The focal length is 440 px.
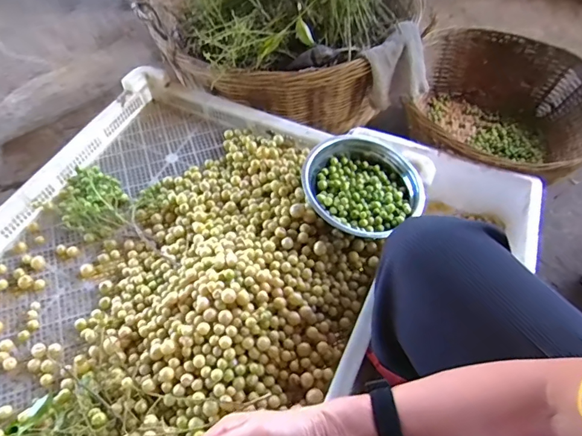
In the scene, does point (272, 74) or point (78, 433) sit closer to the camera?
point (78, 433)

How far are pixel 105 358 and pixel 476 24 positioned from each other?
1368 mm

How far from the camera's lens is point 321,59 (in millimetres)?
780

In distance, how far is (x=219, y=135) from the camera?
0.815 metres

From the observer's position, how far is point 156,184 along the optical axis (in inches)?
29.06

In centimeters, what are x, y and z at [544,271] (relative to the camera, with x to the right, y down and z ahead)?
(55.1, 11.6, 93.2)

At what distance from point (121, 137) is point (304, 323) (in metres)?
0.485

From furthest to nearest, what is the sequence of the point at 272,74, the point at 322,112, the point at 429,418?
1. the point at 322,112
2. the point at 272,74
3. the point at 429,418

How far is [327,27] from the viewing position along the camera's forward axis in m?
0.794

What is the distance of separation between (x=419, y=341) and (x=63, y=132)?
105.7 centimetres

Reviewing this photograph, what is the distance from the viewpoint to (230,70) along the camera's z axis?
768mm

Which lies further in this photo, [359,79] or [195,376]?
[359,79]

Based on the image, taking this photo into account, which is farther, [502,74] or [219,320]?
[502,74]

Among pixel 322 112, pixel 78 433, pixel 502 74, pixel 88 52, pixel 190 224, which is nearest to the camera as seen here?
pixel 78 433

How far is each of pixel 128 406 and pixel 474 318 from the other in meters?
0.408

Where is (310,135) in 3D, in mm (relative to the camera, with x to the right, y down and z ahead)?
(34, -142, 752)

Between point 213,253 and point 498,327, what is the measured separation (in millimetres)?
363

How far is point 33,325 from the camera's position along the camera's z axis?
612 mm

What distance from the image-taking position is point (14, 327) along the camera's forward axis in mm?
613

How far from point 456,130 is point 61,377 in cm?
102.1

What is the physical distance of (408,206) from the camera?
2.109ft

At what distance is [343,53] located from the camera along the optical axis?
2.586 feet

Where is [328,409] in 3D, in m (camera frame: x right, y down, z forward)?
(0.035, 0.178, 0.406)
